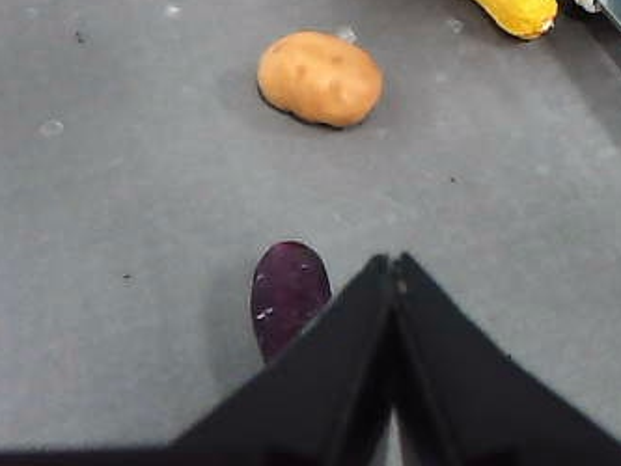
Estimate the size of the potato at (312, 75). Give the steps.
Real size: about 8.9 cm
Endpoints: (263, 53), (375, 103)
Size in pixels = sqrt((375 - 263)^2 + (103 - 53)^2) = 123 px
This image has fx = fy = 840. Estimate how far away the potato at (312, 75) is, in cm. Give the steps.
Distance from the camera = focal length * real size / size in pixels = 840 * 8.9 / 123 = 60.8 cm
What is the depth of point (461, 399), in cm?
8.6
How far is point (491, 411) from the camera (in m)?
0.083
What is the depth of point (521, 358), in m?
0.471
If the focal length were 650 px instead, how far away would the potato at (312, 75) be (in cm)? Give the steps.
Distance from the camera = focal length * real size / size in pixels = 650 * 8.9 / 123 = 47.0 cm
